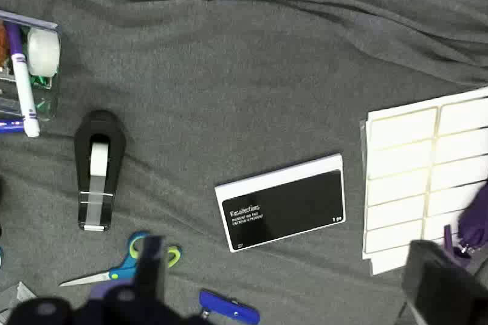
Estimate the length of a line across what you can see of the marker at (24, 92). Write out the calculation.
Real size ≈ 13.0 cm
Opposite edges: (11, 22), (33, 136)
Apparent size = √((33 − 11)² + (136 − 22)²) = 116 px
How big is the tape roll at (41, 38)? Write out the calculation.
Real size ≈ 5.0 cm
Opposite edges: (40, 75), (45, 30)
Apparent size = √((45 − 40)² + (75 − 30)²) = 45 px
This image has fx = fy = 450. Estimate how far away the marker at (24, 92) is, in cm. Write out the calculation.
Depth = focal length × real size / apparent size = 450 × 13.0 / 116 = 50.4 cm
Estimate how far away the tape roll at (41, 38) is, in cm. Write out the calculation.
Depth = focal length × real size / apparent size = 450 × 5.0 / 45 = 50.0 cm
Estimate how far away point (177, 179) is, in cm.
65.6
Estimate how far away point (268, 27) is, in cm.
55.6
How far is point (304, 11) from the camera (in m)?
0.552
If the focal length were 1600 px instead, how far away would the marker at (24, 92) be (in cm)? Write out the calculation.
Depth = focal length × real size / apparent size = 1600 × 13.0 / 116 = 179.3 cm
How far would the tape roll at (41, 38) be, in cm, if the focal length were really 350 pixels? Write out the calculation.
Depth = focal length × real size / apparent size = 350 × 5.0 / 45 = 38.9 cm
